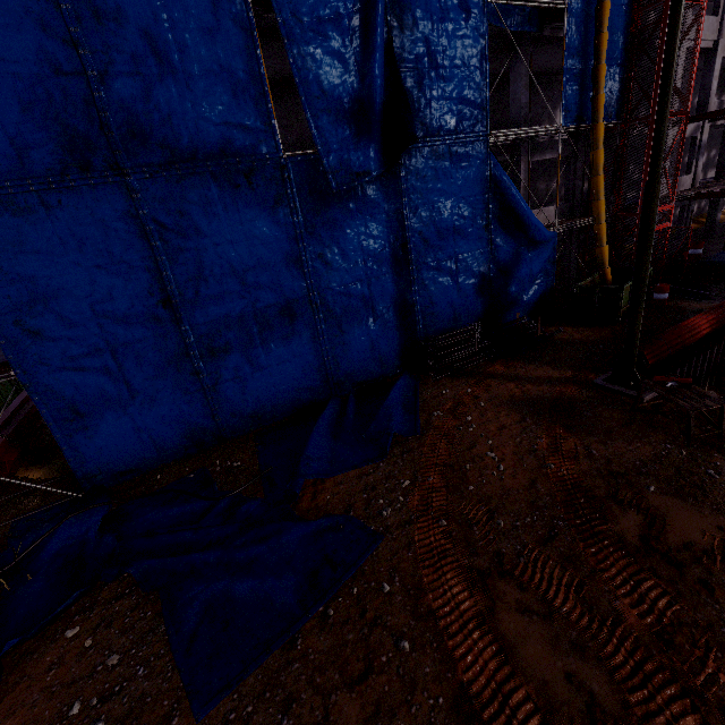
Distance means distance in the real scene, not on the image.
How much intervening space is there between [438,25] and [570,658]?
16.2 meters

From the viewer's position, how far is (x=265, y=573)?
7.16m

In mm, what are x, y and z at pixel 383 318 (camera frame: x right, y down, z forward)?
(781, -1626, 13516)

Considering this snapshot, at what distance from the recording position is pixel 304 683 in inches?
214

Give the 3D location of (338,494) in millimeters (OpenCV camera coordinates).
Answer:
(-602, 3262, 8961)

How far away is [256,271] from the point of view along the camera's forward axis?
11.0 meters

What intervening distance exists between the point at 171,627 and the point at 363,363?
363 inches

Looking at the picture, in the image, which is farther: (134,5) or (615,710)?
(134,5)

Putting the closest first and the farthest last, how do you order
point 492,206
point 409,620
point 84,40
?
point 409,620 → point 84,40 → point 492,206

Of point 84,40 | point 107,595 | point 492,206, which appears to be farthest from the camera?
point 492,206

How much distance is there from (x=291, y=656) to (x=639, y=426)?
961cm

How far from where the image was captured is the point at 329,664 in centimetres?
562

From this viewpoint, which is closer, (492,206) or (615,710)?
(615,710)

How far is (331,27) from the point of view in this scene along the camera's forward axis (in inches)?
387

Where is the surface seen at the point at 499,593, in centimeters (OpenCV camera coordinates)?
(235, 396, 623)

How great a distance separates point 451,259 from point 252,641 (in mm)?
13045

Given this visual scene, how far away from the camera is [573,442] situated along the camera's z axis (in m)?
9.28

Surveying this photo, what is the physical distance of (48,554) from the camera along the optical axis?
8.34 m

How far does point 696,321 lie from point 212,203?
16.7 metres

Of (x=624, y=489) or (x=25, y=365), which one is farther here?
(x=25, y=365)

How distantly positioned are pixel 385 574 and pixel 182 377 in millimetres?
7907

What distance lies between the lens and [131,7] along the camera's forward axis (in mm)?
8156

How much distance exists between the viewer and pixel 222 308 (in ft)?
35.5
